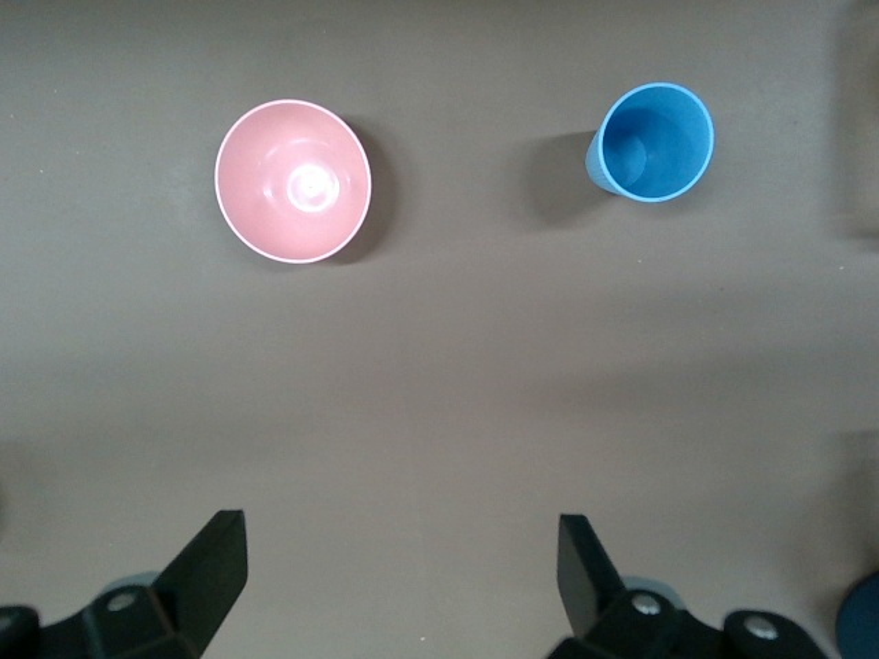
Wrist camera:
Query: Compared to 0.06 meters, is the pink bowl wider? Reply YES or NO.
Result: YES.
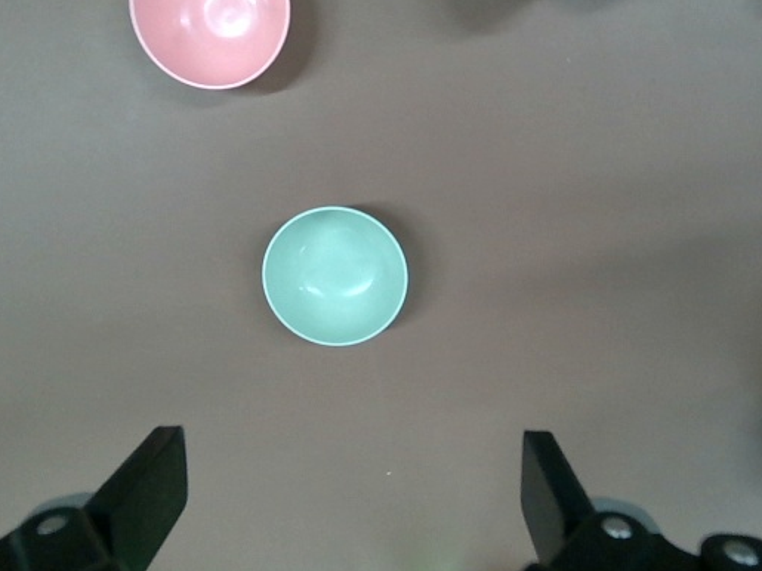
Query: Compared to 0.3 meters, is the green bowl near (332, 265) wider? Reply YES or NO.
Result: NO.
